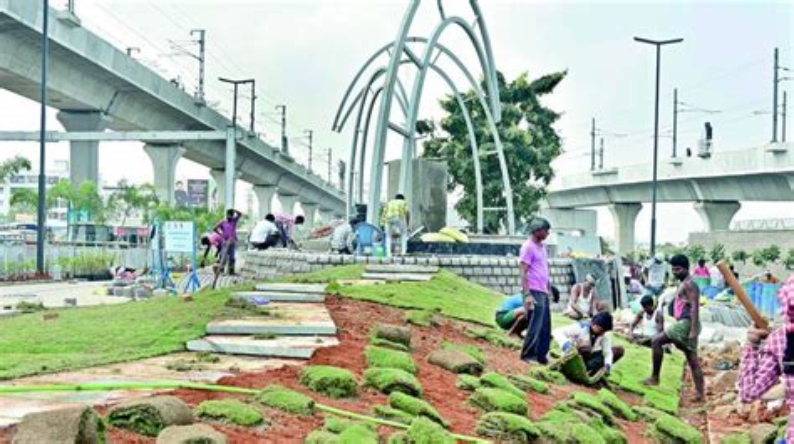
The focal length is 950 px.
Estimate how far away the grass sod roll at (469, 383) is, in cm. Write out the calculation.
Opposite edges: (456, 380), (482, 385)
True size ≈ 24.5 cm
Size in the image = √((482 − 456)² + (385 − 380)²) = 26 px
Depth = focal length × true size / size in the image = 950 × 24.5 / 26 = 895.2 cm
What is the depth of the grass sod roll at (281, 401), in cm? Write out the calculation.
Opposite edges: (258, 392), (314, 409)
True size ≈ 39.9 cm
Size in the image = √((314 − 258)² + (409 − 392)²) = 59 px
Depth = focal length × true size / size in the image = 950 × 39.9 / 59 = 642.5 cm
